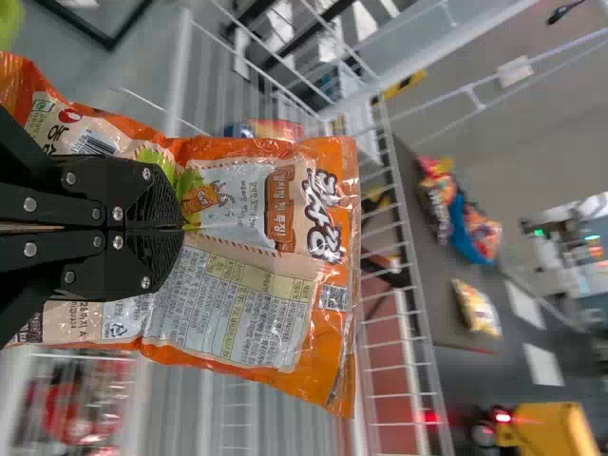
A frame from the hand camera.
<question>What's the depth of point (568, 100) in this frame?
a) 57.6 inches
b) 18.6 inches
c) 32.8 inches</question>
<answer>a</answer>
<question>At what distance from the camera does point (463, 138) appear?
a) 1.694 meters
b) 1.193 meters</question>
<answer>a</answer>
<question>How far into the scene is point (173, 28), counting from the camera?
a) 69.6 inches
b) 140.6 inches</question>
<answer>a</answer>
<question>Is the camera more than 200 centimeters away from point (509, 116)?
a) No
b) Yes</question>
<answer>a</answer>
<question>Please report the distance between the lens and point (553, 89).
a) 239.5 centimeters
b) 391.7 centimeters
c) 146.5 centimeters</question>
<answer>c</answer>
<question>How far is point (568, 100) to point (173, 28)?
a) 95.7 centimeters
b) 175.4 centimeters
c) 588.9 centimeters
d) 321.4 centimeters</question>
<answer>b</answer>
